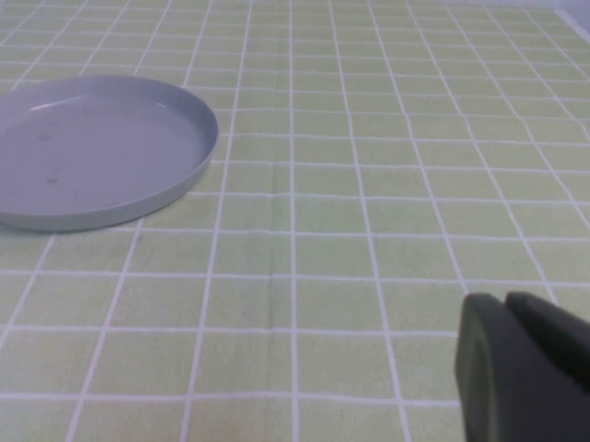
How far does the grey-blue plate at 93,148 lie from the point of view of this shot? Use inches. 16
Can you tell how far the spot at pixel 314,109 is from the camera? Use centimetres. 49
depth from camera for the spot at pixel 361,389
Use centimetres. 27
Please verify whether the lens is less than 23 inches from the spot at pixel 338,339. Yes
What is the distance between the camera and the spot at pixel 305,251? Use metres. 0.34
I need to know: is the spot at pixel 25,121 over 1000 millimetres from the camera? No
